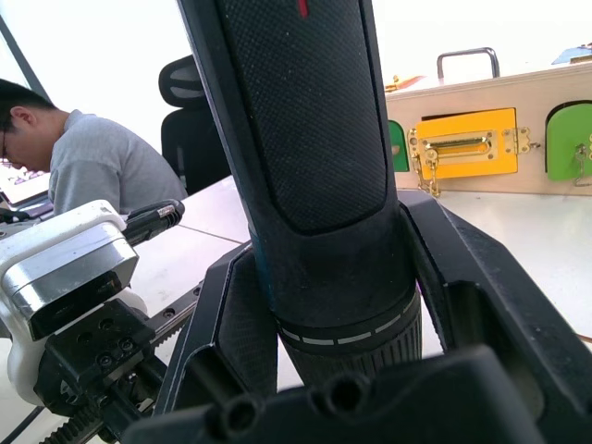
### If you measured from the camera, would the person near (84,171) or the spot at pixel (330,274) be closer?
spot at pixel (330,274)

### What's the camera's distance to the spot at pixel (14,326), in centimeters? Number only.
12.3

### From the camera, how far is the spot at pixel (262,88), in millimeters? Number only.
63

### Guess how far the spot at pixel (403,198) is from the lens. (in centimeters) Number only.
8.9

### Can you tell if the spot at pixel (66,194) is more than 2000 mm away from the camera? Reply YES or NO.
NO

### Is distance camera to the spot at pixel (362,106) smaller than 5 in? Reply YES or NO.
YES

